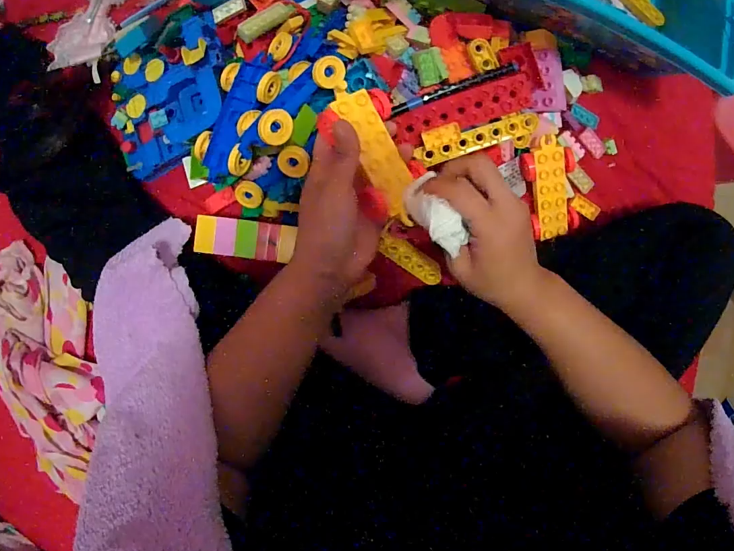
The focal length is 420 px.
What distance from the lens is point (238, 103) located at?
32.2 centimetres

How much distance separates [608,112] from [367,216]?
0.293 m

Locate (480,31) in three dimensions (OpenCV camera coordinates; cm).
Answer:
(9.3, -22.3, 32.1)

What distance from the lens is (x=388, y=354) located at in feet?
1.310

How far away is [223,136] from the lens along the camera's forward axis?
33.2 cm

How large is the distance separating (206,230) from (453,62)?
0.263 m

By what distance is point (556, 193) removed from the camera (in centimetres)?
37.0

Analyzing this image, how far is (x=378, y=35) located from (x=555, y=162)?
0.669 ft

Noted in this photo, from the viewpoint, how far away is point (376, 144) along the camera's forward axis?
0.295 m

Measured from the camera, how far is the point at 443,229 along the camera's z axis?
27.0cm

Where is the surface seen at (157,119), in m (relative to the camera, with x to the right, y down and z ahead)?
(-0.202, -0.140, 0.333)

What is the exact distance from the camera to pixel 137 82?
1.131 feet

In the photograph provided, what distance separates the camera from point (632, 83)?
1.157 feet

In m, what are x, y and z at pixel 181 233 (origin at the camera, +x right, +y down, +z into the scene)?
(-0.171, -0.037, 0.351)

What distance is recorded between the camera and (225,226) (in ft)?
1.125
